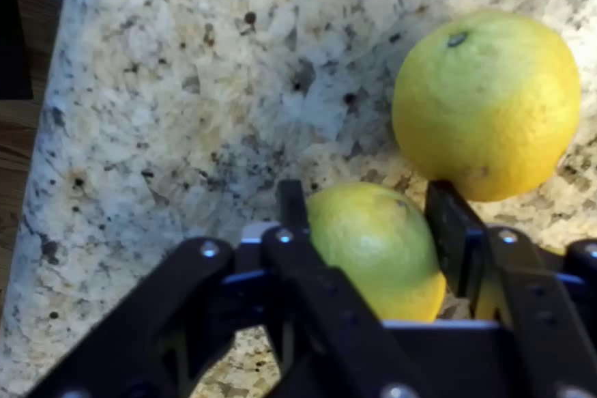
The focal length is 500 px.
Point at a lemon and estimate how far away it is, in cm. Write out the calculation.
Pixel: (487, 84)
Opposite edges: (404, 61), (568, 143)
Apparent span = sqrt((568 - 404)^2 + (143 - 61)^2) = 183 px
Actual span ≈ 5.4 cm
Depth = focal length * actual span / apparent span = 500 * 5.4 / 183 = 14.8 cm
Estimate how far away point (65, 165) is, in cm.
18.9
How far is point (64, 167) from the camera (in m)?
0.189
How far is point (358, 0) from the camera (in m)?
0.176
